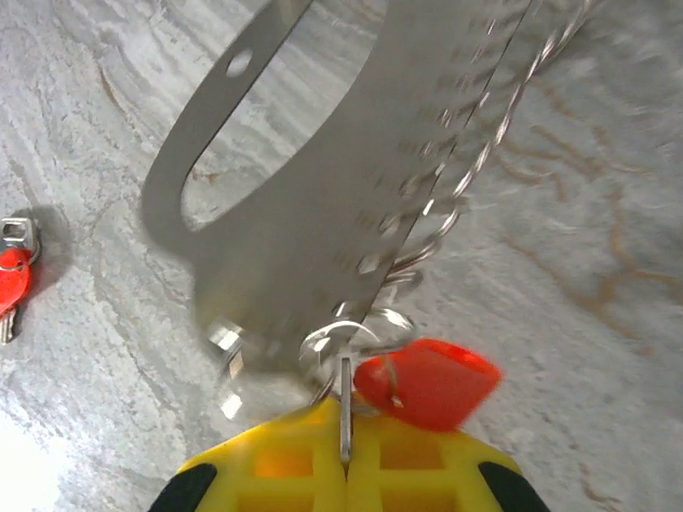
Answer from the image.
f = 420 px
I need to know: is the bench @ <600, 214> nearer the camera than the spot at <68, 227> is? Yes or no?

yes

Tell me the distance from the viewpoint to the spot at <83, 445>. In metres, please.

Around 0.161 metres.

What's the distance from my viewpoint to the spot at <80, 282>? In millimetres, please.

About 167 millimetres from the camera.

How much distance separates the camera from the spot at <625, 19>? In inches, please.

Close to 4.5 inches.

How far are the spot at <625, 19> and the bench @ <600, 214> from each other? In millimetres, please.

Just about 54 millimetres.

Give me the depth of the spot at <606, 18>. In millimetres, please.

The spot at <606, 18> sits about 115 millimetres away.

